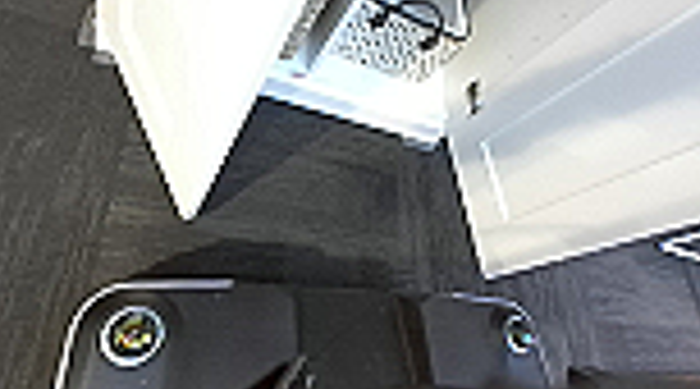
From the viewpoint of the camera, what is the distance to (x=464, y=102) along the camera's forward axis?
1.01m

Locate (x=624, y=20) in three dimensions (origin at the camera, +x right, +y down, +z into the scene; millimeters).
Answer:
(462, -293, 684)

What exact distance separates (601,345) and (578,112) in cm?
74.3

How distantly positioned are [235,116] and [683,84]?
64.8 centimetres

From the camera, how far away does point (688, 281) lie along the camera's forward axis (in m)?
1.46

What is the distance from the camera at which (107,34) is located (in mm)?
751

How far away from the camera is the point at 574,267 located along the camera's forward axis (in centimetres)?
119.8

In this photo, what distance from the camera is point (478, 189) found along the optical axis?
3.135ft

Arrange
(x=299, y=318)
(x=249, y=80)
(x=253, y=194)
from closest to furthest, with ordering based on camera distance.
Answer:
1. (x=249, y=80)
2. (x=299, y=318)
3. (x=253, y=194)

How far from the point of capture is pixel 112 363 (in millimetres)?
385

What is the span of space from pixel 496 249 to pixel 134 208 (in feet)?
2.38

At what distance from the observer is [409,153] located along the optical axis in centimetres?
108.6

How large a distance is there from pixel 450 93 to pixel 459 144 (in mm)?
140

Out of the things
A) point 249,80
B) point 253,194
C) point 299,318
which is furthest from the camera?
point 253,194

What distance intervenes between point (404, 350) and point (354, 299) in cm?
10.2

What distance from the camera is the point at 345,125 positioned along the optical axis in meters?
1.01

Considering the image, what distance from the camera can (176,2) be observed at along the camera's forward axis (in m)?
0.47

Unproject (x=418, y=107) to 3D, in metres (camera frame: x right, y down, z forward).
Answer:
(0.173, -0.219, 1.034)

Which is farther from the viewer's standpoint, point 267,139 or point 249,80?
point 267,139

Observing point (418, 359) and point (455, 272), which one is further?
point (455, 272)

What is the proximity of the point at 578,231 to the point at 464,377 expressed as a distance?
36.3cm

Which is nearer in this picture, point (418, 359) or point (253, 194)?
point (418, 359)

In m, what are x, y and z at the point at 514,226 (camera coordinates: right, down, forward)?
(0.348, 0.068, 0.863)
